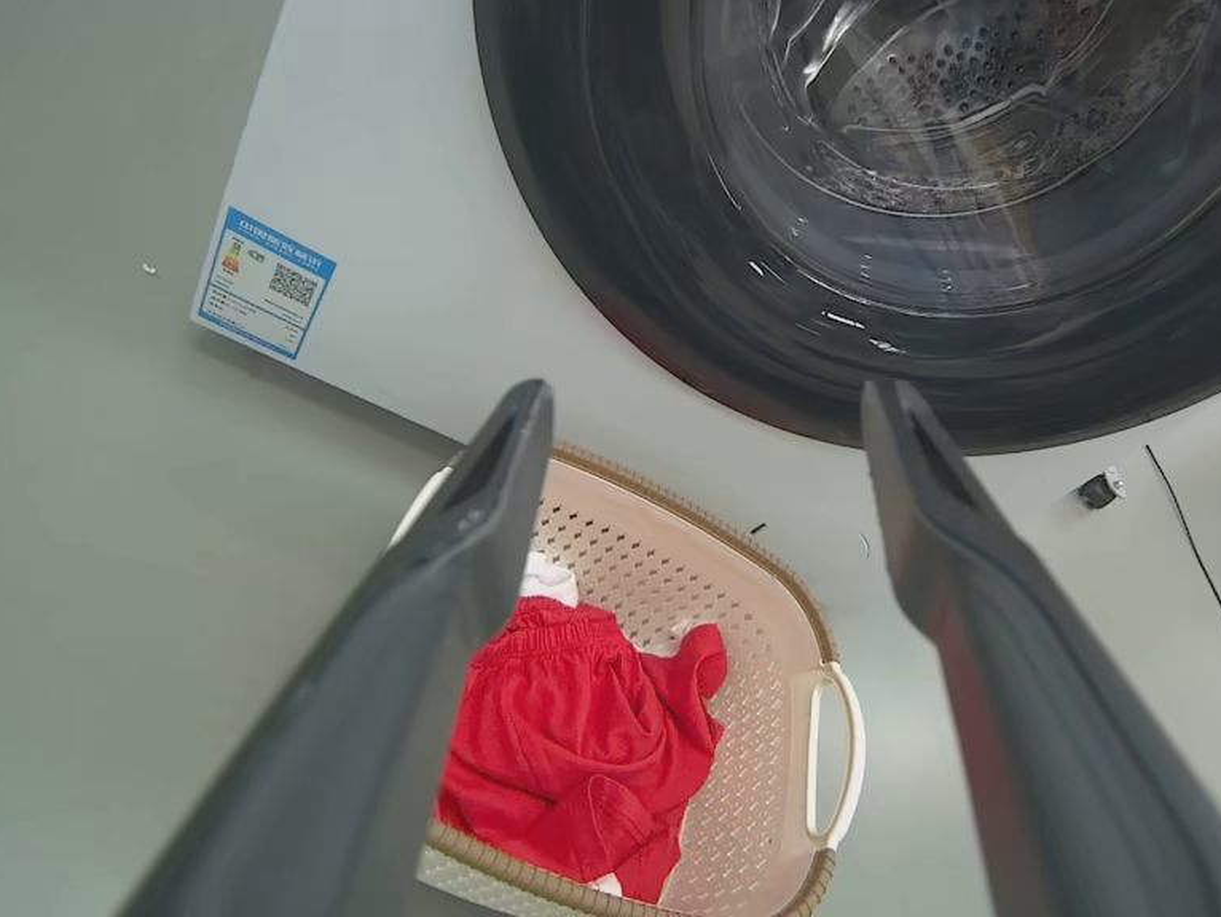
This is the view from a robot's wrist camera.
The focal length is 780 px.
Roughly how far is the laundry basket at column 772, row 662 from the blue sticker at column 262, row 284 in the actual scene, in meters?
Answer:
Looks like 0.428 m.
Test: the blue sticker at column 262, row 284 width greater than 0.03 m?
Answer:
Yes.
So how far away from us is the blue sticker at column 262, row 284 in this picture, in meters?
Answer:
0.501 m or so.
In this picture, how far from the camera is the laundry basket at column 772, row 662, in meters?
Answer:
Approximately 0.541 m.
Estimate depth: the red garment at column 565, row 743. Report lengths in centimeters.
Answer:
About 46.1 cm from the camera.
